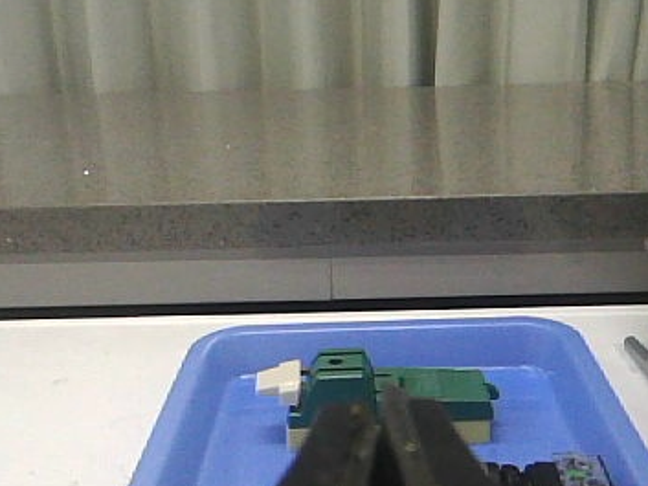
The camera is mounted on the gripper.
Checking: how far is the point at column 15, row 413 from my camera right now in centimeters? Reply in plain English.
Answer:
59.8 cm, roughly.
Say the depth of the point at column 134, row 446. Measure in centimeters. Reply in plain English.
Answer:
I'd estimate 55.0 cm.
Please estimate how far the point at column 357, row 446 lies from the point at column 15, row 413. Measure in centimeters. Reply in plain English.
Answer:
Straight line: 54.1 cm.
